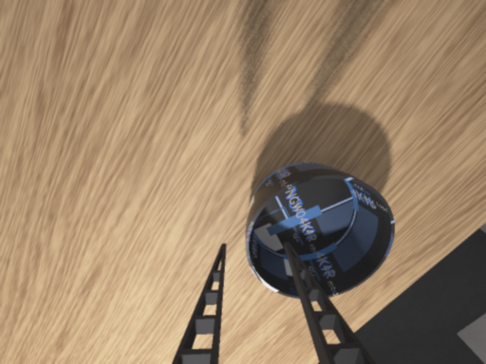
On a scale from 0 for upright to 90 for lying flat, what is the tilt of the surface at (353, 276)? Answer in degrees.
1 degree

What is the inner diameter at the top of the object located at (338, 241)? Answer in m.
0.11m

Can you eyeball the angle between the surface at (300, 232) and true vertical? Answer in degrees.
90 degrees

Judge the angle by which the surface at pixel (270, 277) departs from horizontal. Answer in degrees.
88 degrees

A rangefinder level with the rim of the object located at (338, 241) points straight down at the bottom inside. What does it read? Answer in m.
0.05m

